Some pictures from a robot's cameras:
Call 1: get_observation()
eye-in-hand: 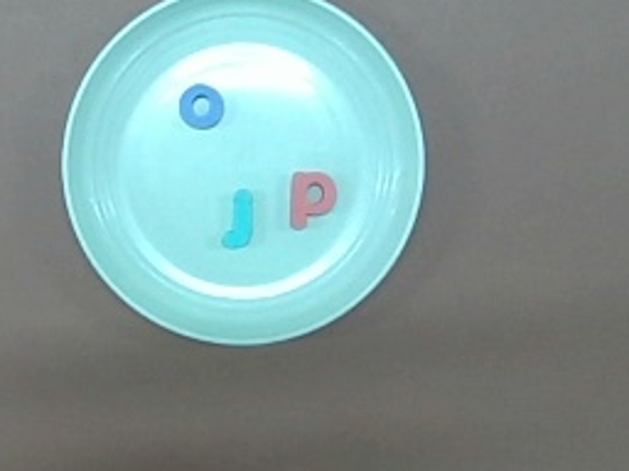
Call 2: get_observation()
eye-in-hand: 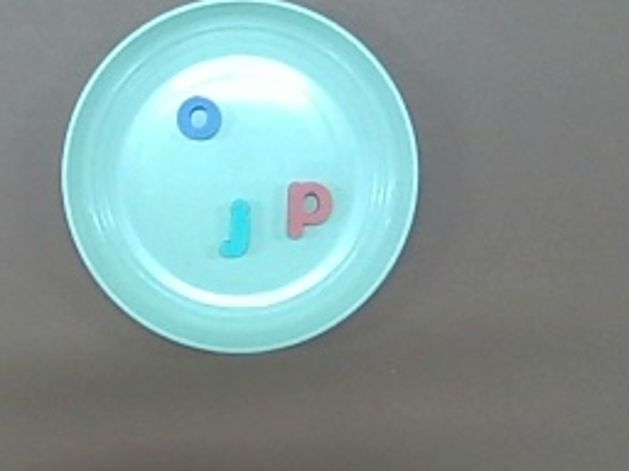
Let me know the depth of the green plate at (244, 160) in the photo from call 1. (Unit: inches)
21.3in.
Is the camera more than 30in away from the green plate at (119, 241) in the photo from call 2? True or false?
False.
